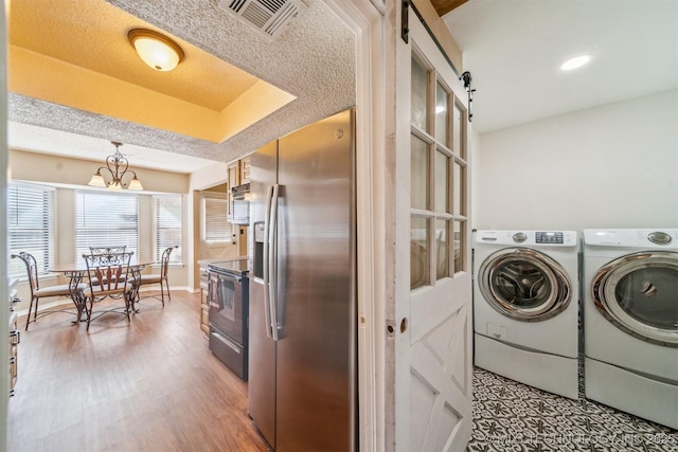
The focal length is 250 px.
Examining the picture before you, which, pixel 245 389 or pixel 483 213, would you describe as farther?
pixel 483 213

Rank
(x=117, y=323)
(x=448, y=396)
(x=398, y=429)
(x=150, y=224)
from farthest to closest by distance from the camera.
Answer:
(x=150, y=224), (x=117, y=323), (x=448, y=396), (x=398, y=429)

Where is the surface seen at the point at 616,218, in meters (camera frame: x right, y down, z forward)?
(2.44, -0.07, 2.17)

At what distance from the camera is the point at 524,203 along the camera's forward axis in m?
2.63

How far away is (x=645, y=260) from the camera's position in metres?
1.63

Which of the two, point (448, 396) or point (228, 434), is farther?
point (228, 434)

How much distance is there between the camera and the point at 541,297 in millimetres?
2039

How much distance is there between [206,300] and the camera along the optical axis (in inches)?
115

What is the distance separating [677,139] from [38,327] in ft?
23.1

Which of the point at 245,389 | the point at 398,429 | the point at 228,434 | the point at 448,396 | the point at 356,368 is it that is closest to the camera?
the point at 398,429

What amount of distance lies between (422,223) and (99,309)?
17.4ft

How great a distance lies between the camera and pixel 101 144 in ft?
11.0

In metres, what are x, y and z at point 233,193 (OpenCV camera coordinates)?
(-1.46, -0.45, 3.41)

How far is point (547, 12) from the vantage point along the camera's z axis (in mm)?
1244

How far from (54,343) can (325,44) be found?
422cm

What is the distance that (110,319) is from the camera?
11.9ft

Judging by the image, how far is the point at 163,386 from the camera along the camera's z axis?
6.84ft

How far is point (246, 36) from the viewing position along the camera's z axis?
125cm

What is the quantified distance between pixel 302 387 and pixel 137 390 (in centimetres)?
178

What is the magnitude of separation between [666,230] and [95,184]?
5.66m

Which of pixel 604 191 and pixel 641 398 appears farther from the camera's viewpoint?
pixel 604 191

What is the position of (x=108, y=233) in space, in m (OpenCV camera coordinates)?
(-4.45, 0.14, 4.75)

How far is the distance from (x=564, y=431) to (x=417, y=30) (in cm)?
250
